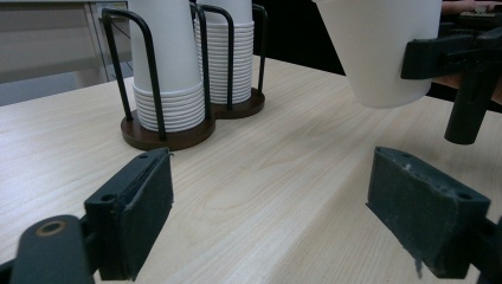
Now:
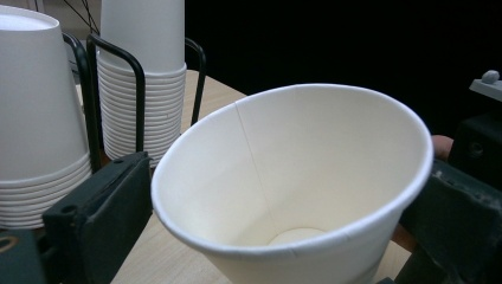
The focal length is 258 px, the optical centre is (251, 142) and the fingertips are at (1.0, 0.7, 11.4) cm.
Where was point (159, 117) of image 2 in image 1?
[240, 60]
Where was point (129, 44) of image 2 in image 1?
[221, 5]
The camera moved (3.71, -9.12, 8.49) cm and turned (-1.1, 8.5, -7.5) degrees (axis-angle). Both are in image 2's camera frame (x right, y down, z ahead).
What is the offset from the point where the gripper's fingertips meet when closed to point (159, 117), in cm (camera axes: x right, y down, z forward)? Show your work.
Same point in image 1: (240, 60)
Lens distortion: small
Corrected for the turn = (240, 60) rotated by (1.1, -8.5, 7.5) degrees = (213, 50)
Shift in y = 50 - 117 = -67 px
Pixels from centre = 50 - 142 = -92 px
Depth = (focal length * move down - pixels from centre * move ahead) / shift = (258 * (-9.12) - (-92) * 8.49) / (-67) = (-2352.96 - (-781.08)) / (-67) = -1571.88 / (-67) = 23.5 cm
Right of the camera = (x - centre x) * depth / focal length = (159 - 251) * 23.5 / 258 = -8.4 cm
Down from the camera = (y - centre y) * depth / focal length = (117 - 142) * 23.5 / 258 = -2.3 cm
Offset = (right, down, depth) - fingertips = (-8.4, -2.3, 23.5) - (1.0, 0.7, 11.4) = (-9.4, -3.0, 12.1) cm
Is that point where the fingertips would close? no
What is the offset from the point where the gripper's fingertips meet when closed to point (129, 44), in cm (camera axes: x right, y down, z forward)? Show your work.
Same point in image 1: (221, 5)
Lens distortion: small
Corrected for the turn = (221, 5) rotated by (1.1, -8.5, 7.5) degrees = (200, -10)
Shift in x = 200 - 129 = 71 px
Pixels from centre = 200 - 251 = -51 px
Depth = (focal length * move right - pixels from centre * move ahead) / shift = (258 * 3.71 - (-51) * 8.49) / 71 = (957.18 - (-432.99)) / 71 = 1390.17 / 71 = 19.6 cm
Right of the camera = (x - centre x) * depth / focal length = (129 - 251) * 19.6 / 258 = -9.3 cm
Down from the camera = (y - centre y) * depth / focal length = (44 - 142) * 19.6 / 258 = -7.4 cm
Offset = (right, down, depth) - fingertips = (-9.3, -7.4, 19.6) - (1.0, 0.7, 11.4) = (-10.3, -8.1, 8.2) cm
Is that point where the fingertips would close? no
